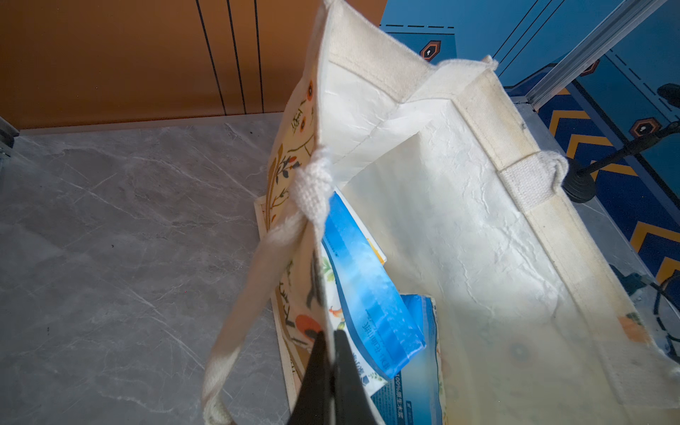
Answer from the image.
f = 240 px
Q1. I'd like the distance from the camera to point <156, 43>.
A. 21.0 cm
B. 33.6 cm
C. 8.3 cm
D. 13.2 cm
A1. B.

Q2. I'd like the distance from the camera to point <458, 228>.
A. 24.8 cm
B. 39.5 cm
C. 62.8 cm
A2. A.

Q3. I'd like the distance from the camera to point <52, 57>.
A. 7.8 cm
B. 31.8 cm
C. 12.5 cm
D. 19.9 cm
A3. B.

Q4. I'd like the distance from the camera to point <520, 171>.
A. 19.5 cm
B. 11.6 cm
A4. A.

